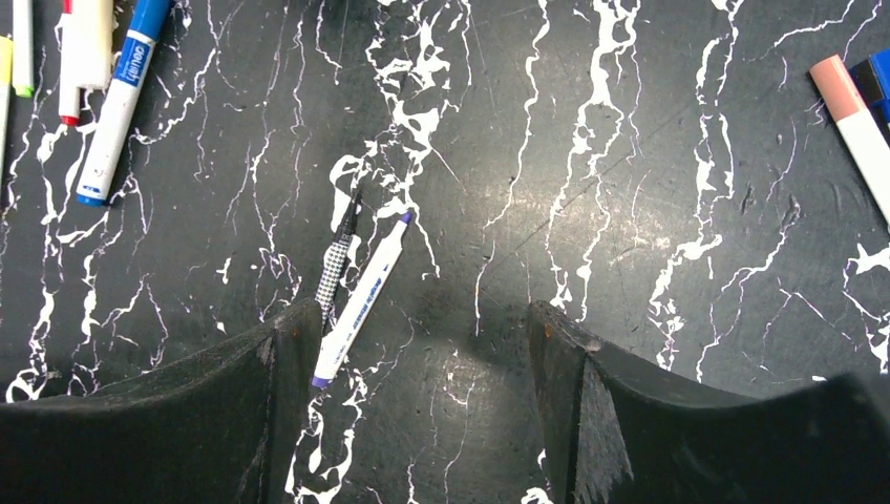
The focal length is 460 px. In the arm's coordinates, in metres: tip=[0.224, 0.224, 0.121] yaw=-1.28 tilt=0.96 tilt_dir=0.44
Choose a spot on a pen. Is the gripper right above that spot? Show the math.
Pen: at (338, 340)
Where the gripper would land: (468, 301)
Error right in the picture ~ -0.073 m
Error up in the picture ~ -0.022 m
Picture right, in the arm's axes = (cos(yaw), sin(yaw)) = (cos(-1.28), sin(-1.28)) = (0.287, -0.958)
Picture up, in the arm's axes = (-sin(yaw), cos(yaw)) = (0.958, 0.287)
Move = error right * picture right + error up * picture up = -0.073 * (0.287, -0.958) + (-0.022) * (0.958, 0.287) = (-0.042, 0.064) m
Target = tip + move = (0.224, 0.224) + (-0.042, 0.064) = (0.182, 0.288) m
Length of the move = sqrt((-0.042)**2 + 0.064**2) = 0.077 m
Lined up (within 0.02 m)? 0.077 >= 0.02, so no
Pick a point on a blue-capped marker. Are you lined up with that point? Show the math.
Blue-capped marker: at (90, 191)
Where the gripper would land: (468, 301)
Error right in the picture ~ -0.235 m
Error up in the picture ~ 0.069 m
Picture right, in the arm's axes = (cos(yaw), sin(yaw)) = (cos(-1.28), sin(-1.28)) = (0.287, -0.958)
Picture up, in the arm's axes = (-sin(yaw), cos(yaw)) = (0.958, 0.287)
Move = error right * picture right + error up * picture up = -0.235 * (0.287, -0.958) + 0.069 * (0.958, 0.287) = (-0.001, 0.245) m
Target = tip + move = (0.224, 0.224) + (-0.001, 0.245) = (0.223, 0.469) m
Length of the move = sqrt((-0.001)**2 + 0.245**2) = 0.245 m
Lined up (within 0.02 m)? 0.245 >= 0.02, so no
